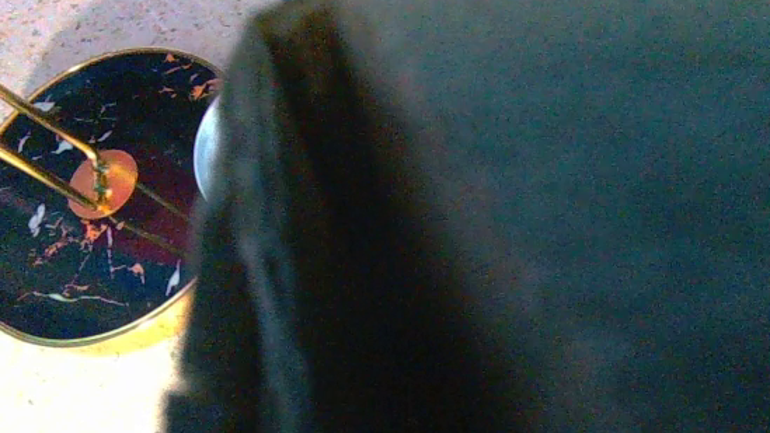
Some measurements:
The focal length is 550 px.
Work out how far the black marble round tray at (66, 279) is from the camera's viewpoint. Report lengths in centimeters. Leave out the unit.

24.0

